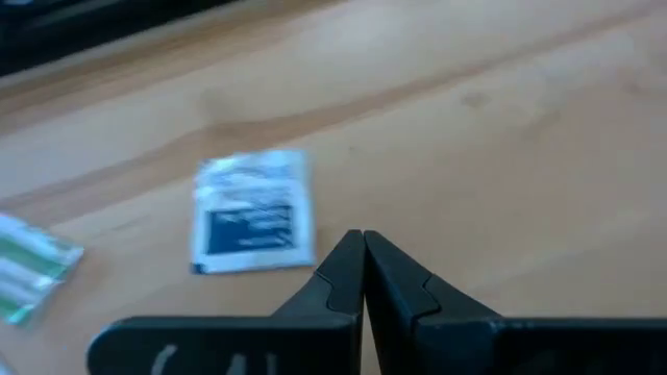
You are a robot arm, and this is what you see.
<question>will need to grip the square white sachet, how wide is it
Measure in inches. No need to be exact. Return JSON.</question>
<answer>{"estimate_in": 2}</answer>
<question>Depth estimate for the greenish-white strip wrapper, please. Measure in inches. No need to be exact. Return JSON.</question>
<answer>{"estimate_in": 6}</answer>
